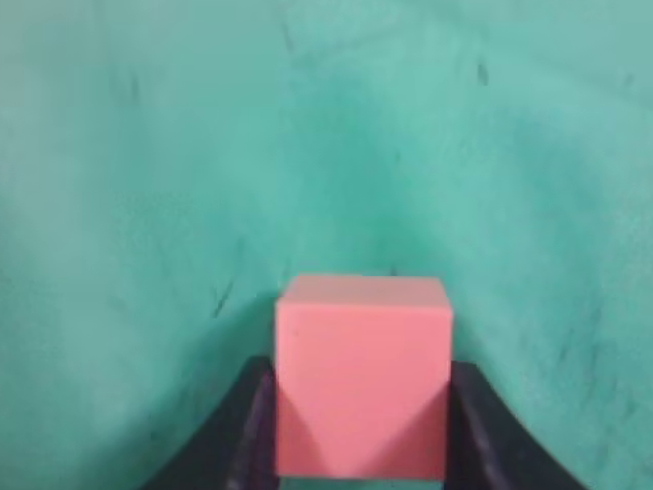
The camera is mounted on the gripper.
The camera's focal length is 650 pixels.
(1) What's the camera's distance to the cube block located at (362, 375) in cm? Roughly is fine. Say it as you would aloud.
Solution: Eleven centimetres.
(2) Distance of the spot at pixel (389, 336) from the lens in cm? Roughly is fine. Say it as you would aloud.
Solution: Eleven centimetres.
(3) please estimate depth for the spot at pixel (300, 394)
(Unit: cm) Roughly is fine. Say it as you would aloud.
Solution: Eleven centimetres.
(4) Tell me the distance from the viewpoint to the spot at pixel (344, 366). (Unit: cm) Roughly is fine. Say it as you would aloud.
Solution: Eleven centimetres.
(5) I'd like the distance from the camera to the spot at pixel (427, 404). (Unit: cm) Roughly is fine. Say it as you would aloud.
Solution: Ten centimetres.
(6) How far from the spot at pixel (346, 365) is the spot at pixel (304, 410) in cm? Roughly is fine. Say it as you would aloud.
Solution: One centimetre.
